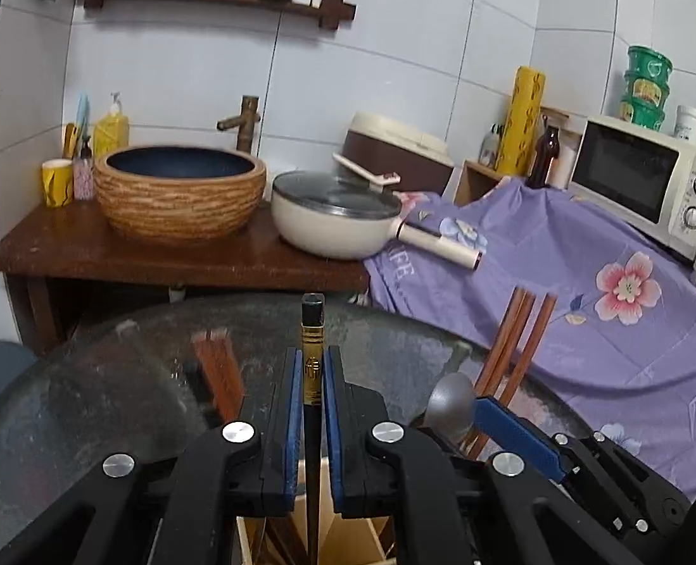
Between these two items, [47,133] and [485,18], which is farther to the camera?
[485,18]

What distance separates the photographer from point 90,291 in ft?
2.735

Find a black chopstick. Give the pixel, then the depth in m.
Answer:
(313, 338), 0.126 m

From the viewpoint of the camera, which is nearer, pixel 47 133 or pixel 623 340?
pixel 623 340

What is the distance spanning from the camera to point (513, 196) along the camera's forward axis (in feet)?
3.352

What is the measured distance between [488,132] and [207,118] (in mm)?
933

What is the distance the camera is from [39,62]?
58.3 cm

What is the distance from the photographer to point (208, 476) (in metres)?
0.065

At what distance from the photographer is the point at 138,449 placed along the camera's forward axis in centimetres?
32.6

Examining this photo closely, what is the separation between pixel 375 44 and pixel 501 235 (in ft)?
2.148

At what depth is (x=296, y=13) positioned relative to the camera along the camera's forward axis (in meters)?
0.859

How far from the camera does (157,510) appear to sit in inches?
2.53

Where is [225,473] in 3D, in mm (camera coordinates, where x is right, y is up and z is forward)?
(-24, -39, 68)

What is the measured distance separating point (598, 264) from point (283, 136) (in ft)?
2.954

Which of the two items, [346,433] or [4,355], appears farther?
[4,355]

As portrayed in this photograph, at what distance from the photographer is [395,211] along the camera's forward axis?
2.624ft

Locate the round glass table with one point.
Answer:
(75,402)

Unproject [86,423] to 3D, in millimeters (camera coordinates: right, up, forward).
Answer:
(-274, -157, 327)

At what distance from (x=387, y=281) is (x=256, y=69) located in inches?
26.69
